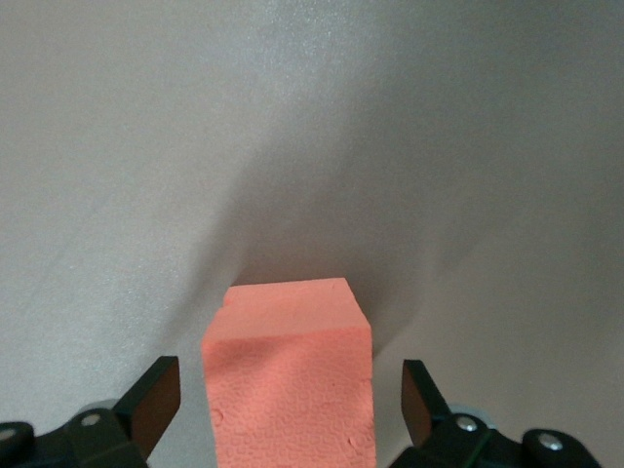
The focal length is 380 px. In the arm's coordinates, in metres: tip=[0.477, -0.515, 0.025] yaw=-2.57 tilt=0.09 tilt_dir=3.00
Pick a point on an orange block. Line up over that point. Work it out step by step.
Orange block: pixel (290, 379)
Spot straight below the gripper: (291, 381)
Gap right in the picture: about -0.001 m
Gap up in the picture: about 0.019 m
Picture right, in the arm's axes = (cos(yaw), sin(yaw)) = (cos(-2.57), sin(-2.57)) = (-0.841, -0.541)
Picture up, in the arm's axes = (-sin(yaw), cos(yaw)) = (0.541, -0.841)
Move = gap right * picture right + gap up * picture up = -0.001 * (-0.841, -0.541) + 0.019 * (0.541, -0.841) = (0.011, -0.015) m
Target = tip + move = (0.477, -0.515) + (0.011, -0.015) = (0.488, -0.530) m
Length of the move = sqrt(0.011^2 + (-0.015)^2) = 0.019 m
Already lined up (within 0.02 m)? 0.019 < 0.02, so yes
